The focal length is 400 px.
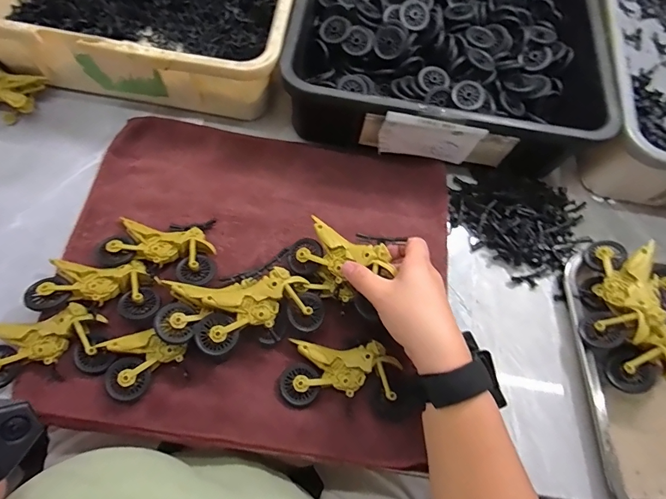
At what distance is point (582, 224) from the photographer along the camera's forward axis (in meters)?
0.485

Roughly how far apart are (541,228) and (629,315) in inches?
4.74

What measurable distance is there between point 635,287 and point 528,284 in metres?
0.093

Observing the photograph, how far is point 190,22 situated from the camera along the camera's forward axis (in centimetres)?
53.5

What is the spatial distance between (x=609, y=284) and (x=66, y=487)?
49.2 centimetres

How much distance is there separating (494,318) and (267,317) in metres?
0.243

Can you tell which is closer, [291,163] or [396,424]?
[396,424]

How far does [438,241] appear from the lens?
0.451m

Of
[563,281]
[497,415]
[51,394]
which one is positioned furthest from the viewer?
[563,281]

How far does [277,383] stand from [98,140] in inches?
13.84

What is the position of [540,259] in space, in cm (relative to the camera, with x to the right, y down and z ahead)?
(23.3, 1.2, 46.4)

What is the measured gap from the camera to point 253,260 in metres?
0.427

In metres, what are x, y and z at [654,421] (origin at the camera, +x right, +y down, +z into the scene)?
(0.314, 0.169, 0.406)

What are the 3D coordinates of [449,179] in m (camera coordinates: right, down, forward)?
(0.142, -0.086, 0.500)

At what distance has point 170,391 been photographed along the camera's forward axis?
0.361 meters

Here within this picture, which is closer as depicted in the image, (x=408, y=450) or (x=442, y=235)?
(x=408, y=450)

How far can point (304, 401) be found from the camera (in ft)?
1.209

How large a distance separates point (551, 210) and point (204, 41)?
482 millimetres

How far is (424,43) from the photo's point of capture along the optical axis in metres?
0.508

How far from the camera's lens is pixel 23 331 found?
35.5cm

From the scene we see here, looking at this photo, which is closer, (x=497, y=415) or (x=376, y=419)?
(x=497, y=415)

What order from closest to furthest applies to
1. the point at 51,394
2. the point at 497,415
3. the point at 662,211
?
the point at 497,415 < the point at 51,394 < the point at 662,211

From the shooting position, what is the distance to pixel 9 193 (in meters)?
0.431
